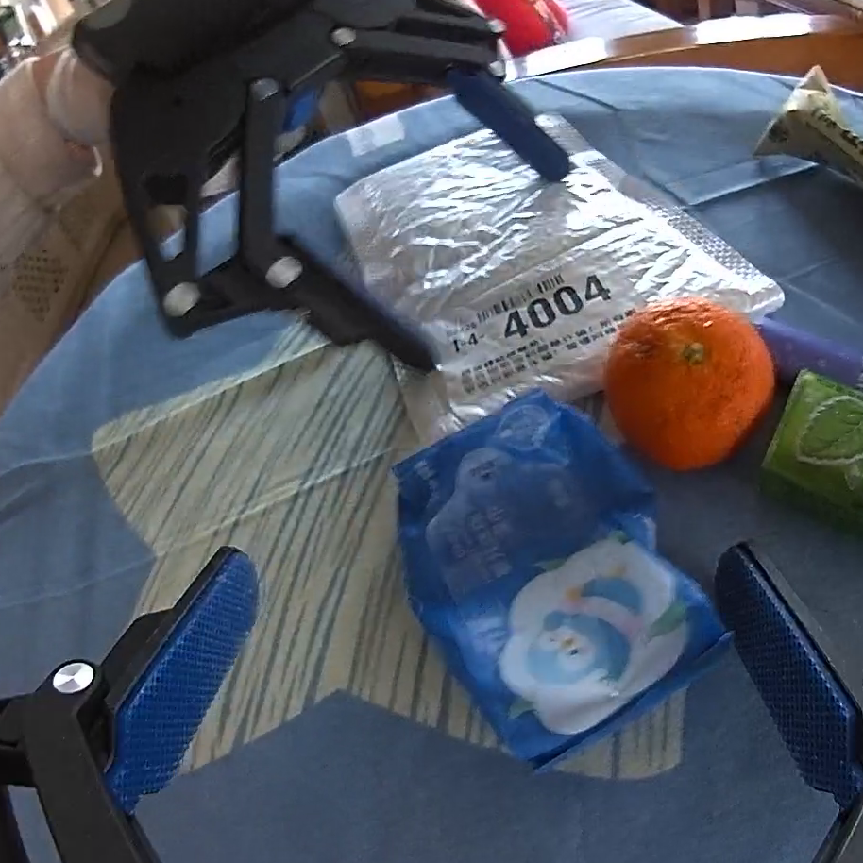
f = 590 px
[INFO] required jaw opening for the blue wrapper at (548, 600) (meters): 0.05
